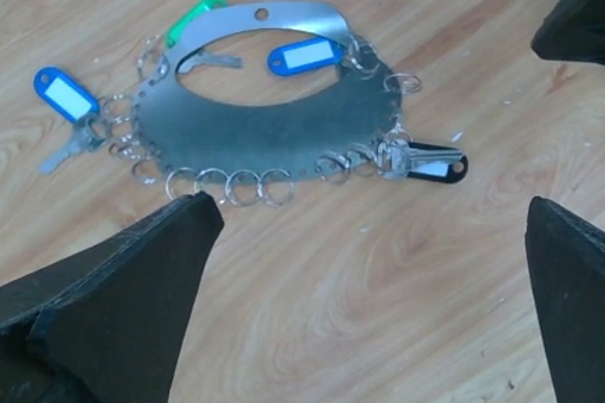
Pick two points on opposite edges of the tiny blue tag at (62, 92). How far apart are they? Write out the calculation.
Real size ≈ 4.4 cm
Opposite edges: (38, 71), (87, 114)
Apparent size = sqrt((87 - 38)^2 + (114 - 71)^2) = 65 px
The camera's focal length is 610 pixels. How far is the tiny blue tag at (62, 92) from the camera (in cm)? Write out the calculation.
Depth = focal length * real size / apparent size = 610 * 4.4 / 65 = 41.3 cm
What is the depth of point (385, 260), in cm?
36.2
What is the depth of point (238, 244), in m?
0.371
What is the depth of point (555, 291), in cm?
12.2
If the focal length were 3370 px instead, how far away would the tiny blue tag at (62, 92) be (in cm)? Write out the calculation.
Depth = focal length * real size / apparent size = 3370 * 4.4 / 65 = 228.1 cm
